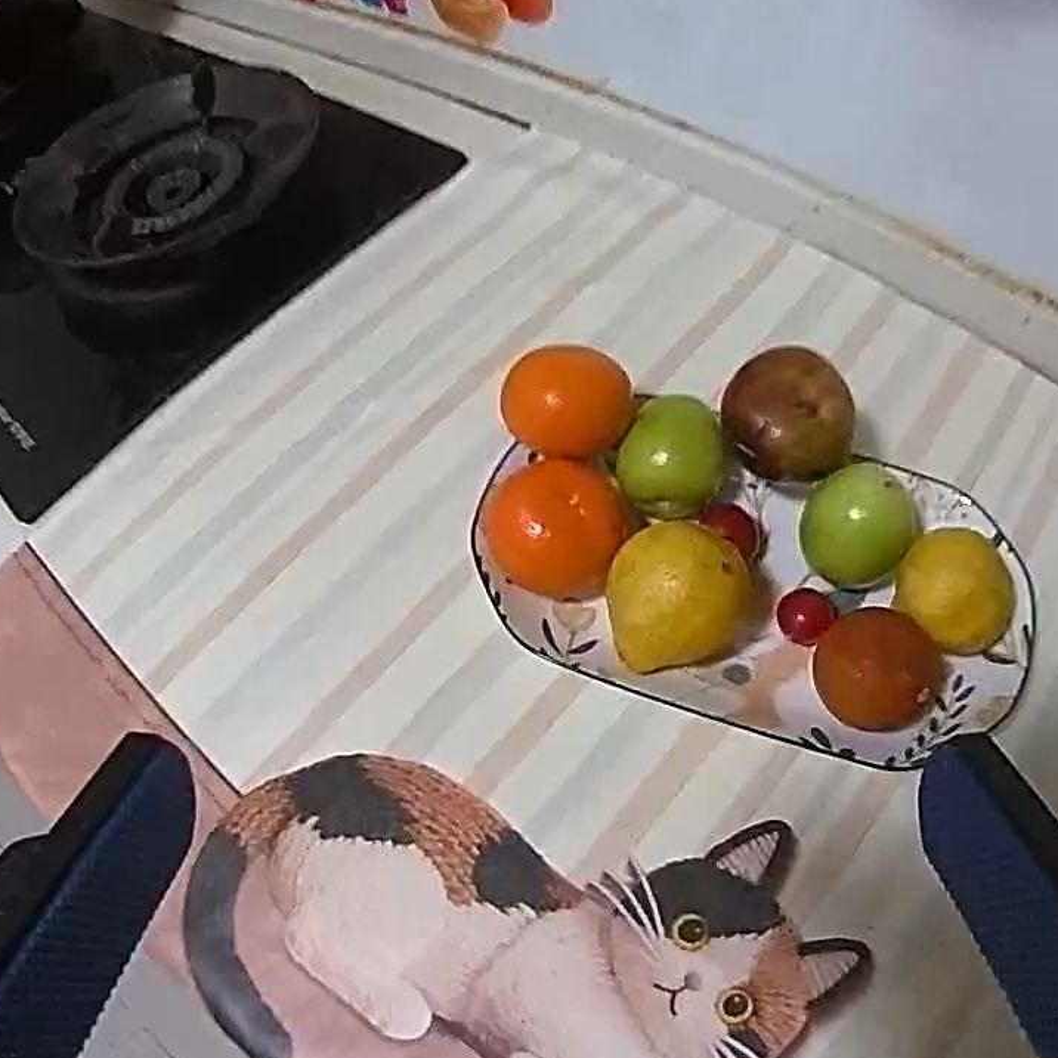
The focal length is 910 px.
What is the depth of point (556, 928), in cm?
34.9
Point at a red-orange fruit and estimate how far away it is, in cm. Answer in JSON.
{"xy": [875, 667], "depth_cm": 34.8}
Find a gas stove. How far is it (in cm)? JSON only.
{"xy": [148, 257], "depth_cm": 57.4}
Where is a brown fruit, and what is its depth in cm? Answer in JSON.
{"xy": [786, 413], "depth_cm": 39.3}
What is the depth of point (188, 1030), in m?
0.951
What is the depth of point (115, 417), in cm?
51.5
